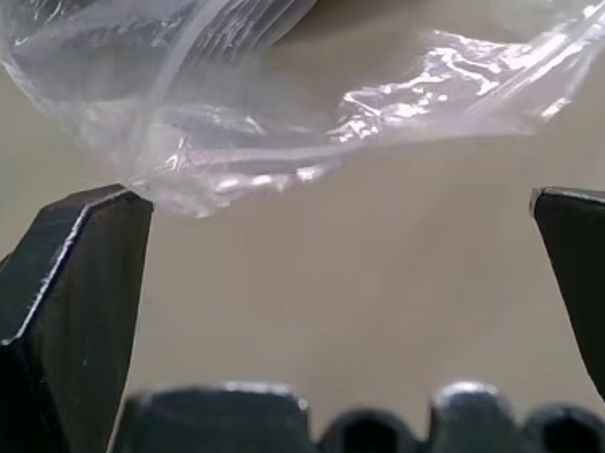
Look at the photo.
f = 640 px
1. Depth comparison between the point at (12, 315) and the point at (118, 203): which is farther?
the point at (118, 203)
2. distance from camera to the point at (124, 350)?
85 millimetres
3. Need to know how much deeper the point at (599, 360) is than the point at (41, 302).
24 millimetres
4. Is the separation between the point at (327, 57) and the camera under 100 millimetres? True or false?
false
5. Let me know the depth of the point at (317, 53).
161 millimetres
